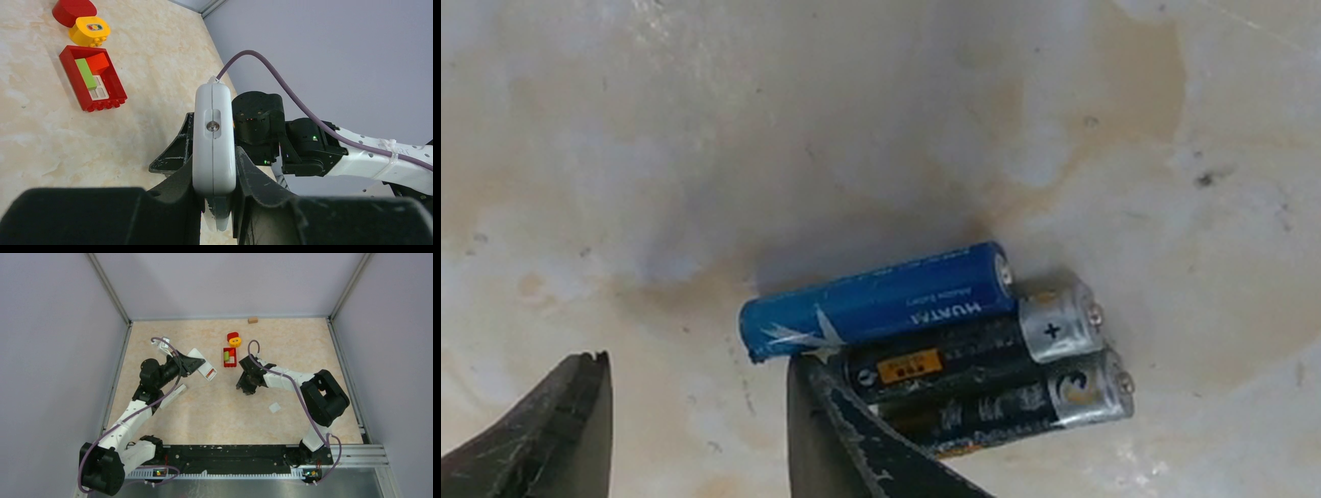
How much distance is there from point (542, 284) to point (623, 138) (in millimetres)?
38

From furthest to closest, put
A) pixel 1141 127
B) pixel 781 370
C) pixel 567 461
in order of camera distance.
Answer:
pixel 781 370 > pixel 1141 127 > pixel 567 461

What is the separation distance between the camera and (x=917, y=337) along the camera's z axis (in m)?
0.136

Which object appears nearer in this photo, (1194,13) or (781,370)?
(1194,13)

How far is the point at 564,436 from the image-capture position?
99 mm

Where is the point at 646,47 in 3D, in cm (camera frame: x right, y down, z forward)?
(-3.5, -3.0, 12.8)

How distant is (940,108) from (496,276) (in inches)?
3.58

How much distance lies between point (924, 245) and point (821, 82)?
0.097 feet

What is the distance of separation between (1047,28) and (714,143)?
5.1 cm

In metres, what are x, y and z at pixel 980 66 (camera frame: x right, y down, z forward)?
(0.013, -0.024, 0.121)

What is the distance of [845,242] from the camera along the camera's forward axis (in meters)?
0.139

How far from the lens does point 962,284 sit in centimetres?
13.0

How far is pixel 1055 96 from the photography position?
0.121 m

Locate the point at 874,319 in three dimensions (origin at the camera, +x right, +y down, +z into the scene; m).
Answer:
(-0.001, 0.011, 0.134)

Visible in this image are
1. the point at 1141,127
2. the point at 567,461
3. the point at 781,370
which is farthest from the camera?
the point at 781,370

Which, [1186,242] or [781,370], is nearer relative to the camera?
[1186,242]

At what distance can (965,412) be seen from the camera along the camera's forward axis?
5.41 inches

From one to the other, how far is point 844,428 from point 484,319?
9.5 centimetres

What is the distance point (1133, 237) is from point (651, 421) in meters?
0.097

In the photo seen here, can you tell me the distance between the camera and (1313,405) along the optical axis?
0.456 ft

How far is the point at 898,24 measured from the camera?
12.0 centimetres

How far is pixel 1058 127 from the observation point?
0.405ft

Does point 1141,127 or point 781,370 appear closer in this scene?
point 1141,127
